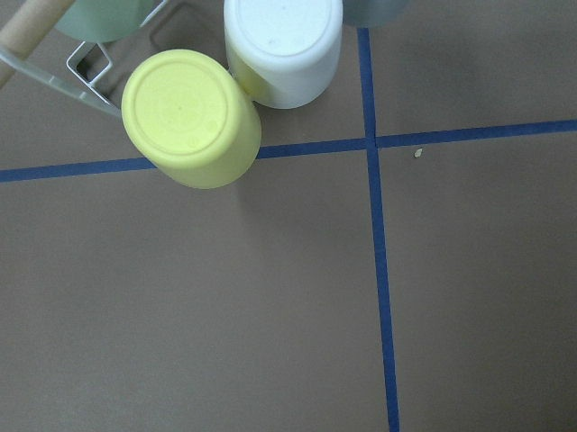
What's the depth of the spot at pixel (472, 92) in this frame? Round it. Don't use digits. -> Fourteen inches
Let me know the depth of the spot at pixel (301, 187). Round it. Don't use digits. -> Fourteen inches
Now find how far the spot at pixel (192, 261) is from the spot at pixel (273, 315). Round it. Don't use digits. -> Three inches
Depth to the spot at pixel (358, 393), please. Round it. Don't use digits. -> Fifteen inches
distance from camera to the spot at pixel (192, 261)? Round it. Don't use digits. -> Fourteen inches
Depth estimate for the spot at pixel (474, 410), please. Round it. Don't use digits. -> Fifteen inches
Give me the range from the camera to the spot at pixel (273, 315). Round it. Don't use digits. -> Fourteen inches
